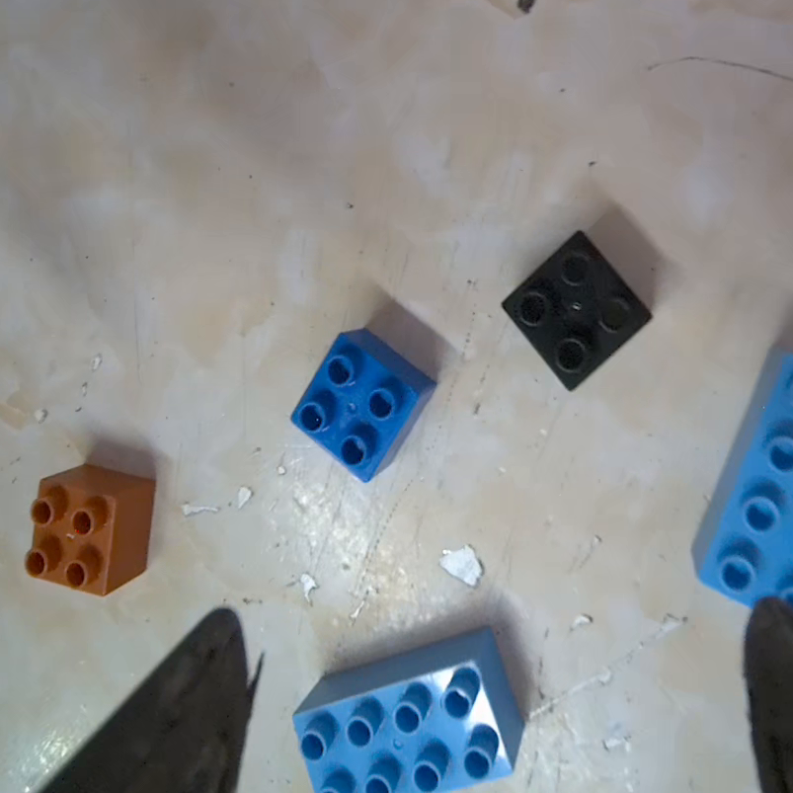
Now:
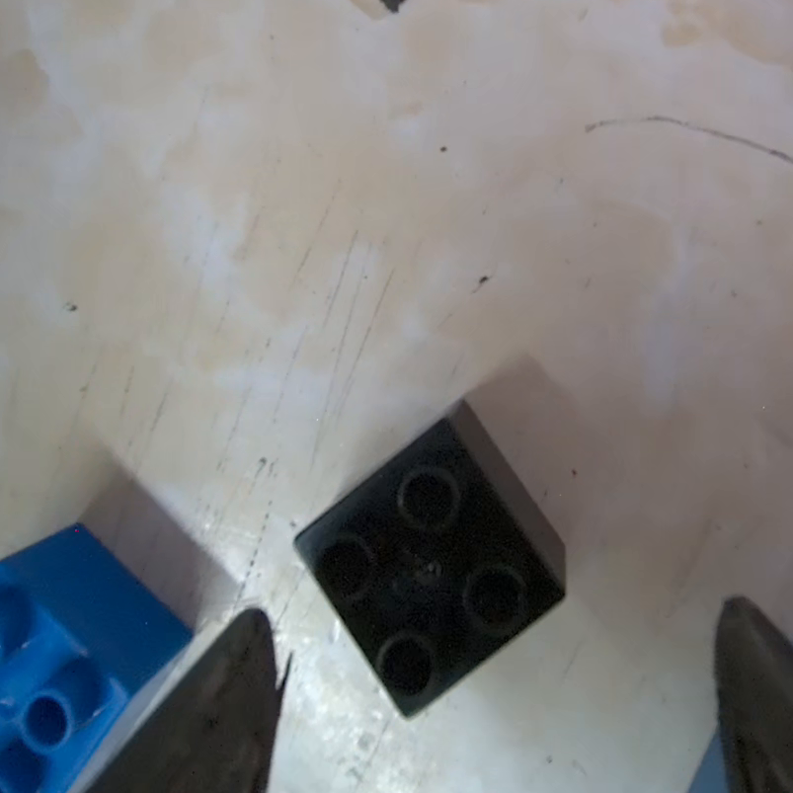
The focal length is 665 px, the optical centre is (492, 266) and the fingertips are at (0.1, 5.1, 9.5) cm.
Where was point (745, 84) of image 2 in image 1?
[741, 32]
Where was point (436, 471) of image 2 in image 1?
[579, 254]
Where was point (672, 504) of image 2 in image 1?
[712, 281]
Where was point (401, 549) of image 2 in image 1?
[562, 297]
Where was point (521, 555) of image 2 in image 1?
[628, 295]
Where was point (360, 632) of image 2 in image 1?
[541, 344]
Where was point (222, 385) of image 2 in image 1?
[441, 241]
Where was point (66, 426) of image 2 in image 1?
[352, 274]
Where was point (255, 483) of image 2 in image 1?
[465, 295]
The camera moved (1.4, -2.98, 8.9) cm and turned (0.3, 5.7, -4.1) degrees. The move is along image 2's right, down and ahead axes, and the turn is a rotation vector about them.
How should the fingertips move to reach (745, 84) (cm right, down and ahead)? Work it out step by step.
Match in image 1: (741, 32)
Lens distortion: small
Corrected for the turn = (741, 32) rotated by (-0.3, -5.7, 4.1) degrees = (683, 59)
Disparity in x = 683 - 745 = -62 px
Pixels from centre = 683 - 492 = 191 px
Depth = (focal length * move right - pixels from centre * move ahead) / disparity = (665 * 1.4 - 191 * 8.9) / (-62) = (931 - 1699.9) / (-62) = -768.9 / (-62) = 12.4 cm
Right of the camera ~ 4.7 cm
Down from the camera ~ -3.2 cm
From the fingertips = (right, down, depth) - fingertips = (4.7, -3.2, 12.4) - (0.1, 5.1, 9.5) = (4.6, -8.3, 2.9) cm
Between the fingers? no
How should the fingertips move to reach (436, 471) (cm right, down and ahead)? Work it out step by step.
Match in image 1: (579, 254)
Lens distortion: small
Corrected for the turn = (579, 254) rotated by (-0.3, -5.7, 4.1) degrees = (513, 261)
Disparity in y = 261 - 471 = -210 px
Pixels from centre = 261 - 266 = -5 px
Depth = (focal length * move down - pixels from centre * move ahead) / disparity = (665 * (-2.98) - (-5) * 8.9) / (-210) = (-1981.7 - (-44.5)) / (-210) = -1937.2 / (-210) = 9.2 cm
Right of the camera = (x - centre x) * depth / focal length = (436 - 492) * 9.2 / 665 = -0.8 cm
Down from the camera = (y - centre y) * depth / focal length = (471 - 266) * 9.2 / 665 = 2.8 cm
From the fingertips = (right, down, depth) - fingertips = (-0.8, 2.8, 9.2) - (0.1, 5.1, 9.5) = (-0.9, -2.3, -0.3) cm
Between the fingers? no
